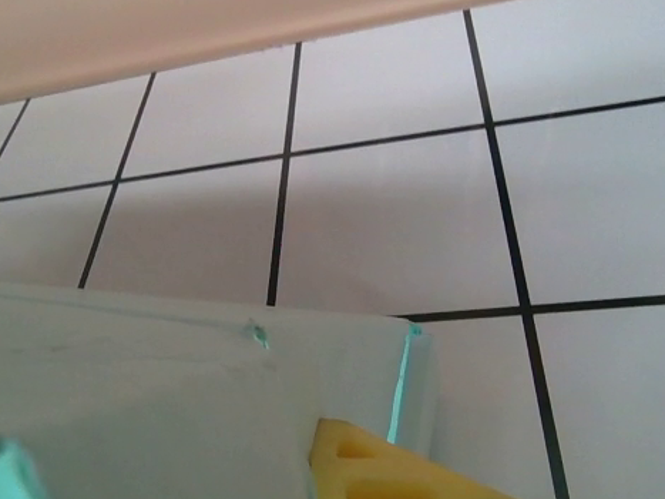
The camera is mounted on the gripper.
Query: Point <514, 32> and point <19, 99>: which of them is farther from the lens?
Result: Point <19, 99>.
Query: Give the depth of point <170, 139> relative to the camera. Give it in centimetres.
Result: 32.0 centimeters.
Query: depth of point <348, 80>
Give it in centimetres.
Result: 31.4 centimeters.
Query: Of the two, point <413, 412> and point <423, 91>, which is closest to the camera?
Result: Point <413, 412>.
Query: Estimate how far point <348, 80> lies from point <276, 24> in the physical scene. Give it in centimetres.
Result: 8.8 centimeters.
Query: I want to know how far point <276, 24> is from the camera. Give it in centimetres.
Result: 36.8 centimeters.
